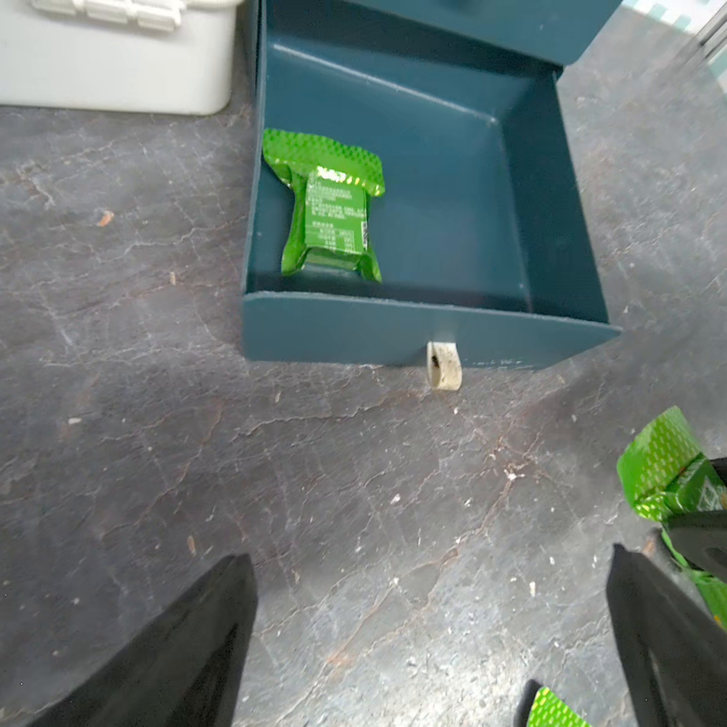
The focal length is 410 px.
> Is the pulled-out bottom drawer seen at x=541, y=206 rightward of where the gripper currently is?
Yep
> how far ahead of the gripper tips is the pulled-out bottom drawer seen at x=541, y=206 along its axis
The pulled-out bottom drawer seen at x=541, y=206: 23.3 cm.
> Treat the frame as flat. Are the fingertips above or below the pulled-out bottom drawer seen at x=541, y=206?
The fingertips appear below the pulled-out bottom drawer seen at x=541, y=206 in the frame.
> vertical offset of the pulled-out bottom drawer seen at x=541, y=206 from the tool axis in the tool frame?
It's 4.5 cm up.
